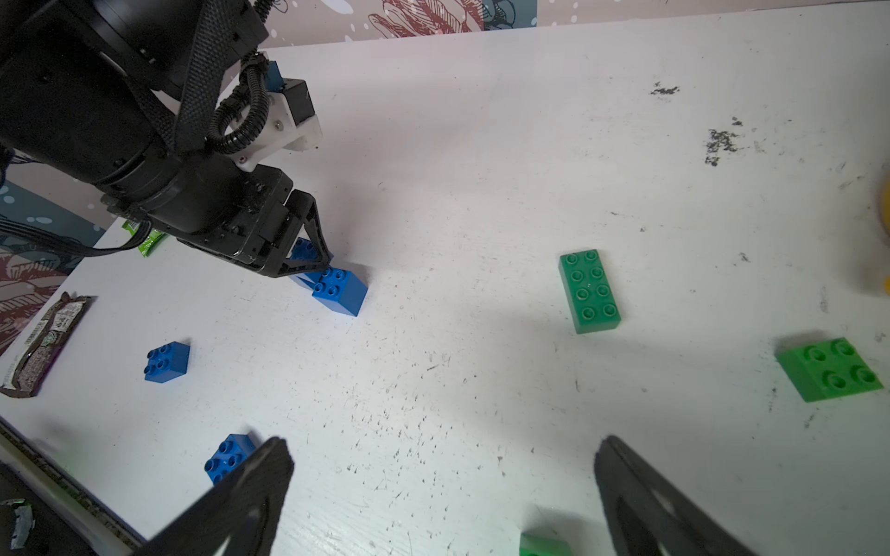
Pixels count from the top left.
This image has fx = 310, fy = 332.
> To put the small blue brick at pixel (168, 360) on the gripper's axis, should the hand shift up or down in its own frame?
down
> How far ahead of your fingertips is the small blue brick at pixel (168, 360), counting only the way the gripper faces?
20cm
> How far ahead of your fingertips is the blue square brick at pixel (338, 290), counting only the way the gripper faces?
20cm
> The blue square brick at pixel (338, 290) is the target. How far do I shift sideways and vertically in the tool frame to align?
10cm to the left / 6cm down
